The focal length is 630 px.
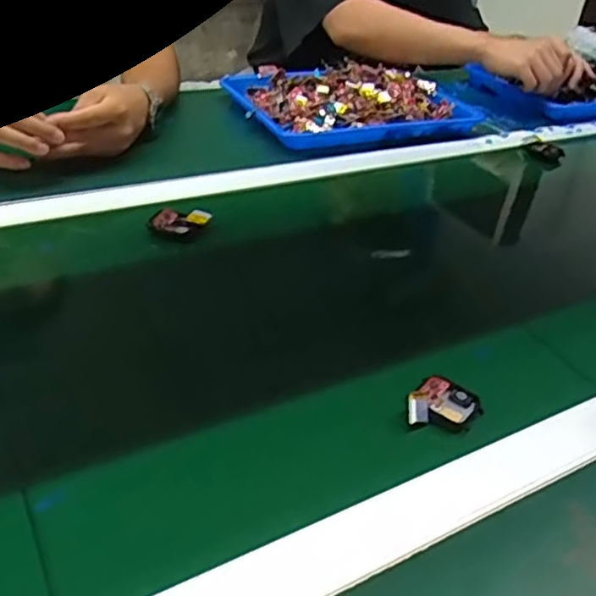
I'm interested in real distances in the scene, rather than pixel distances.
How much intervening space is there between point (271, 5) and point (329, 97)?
460 millimetres

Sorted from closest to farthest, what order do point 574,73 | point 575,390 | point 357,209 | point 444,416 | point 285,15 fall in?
point 444,416, point 575,390, point 574,73, point 285,15, point 357,209

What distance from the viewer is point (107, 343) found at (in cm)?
137.4

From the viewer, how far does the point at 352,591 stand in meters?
0.333

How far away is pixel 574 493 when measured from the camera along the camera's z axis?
395 mm

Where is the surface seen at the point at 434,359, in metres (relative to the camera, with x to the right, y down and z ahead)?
(0.102, 0.046, 0.471)

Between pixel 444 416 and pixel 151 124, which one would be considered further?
pixel 151 124

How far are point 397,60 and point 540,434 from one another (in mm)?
714

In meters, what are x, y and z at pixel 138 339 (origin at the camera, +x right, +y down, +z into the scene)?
(-0.368, 0.095, 1.456)

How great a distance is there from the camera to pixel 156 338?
1493 mm

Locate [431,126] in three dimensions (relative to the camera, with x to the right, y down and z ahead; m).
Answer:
(0.183, -0.236, 0.869)

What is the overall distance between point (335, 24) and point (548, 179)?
1.603 metres

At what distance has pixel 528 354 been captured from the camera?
20.05 inches

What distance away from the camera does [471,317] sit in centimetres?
214.4

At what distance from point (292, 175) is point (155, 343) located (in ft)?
2.829

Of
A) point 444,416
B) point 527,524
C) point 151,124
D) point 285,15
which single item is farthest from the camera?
point 285,15

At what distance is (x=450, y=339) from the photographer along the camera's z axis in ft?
6.954

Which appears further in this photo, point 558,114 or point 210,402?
point 210,402

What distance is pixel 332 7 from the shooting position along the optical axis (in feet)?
3.313

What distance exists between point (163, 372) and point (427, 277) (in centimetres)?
99.7

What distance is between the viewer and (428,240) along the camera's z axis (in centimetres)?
212.0

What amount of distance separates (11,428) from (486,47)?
1036 millimetres

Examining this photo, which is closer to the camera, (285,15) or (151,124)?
(151,124)
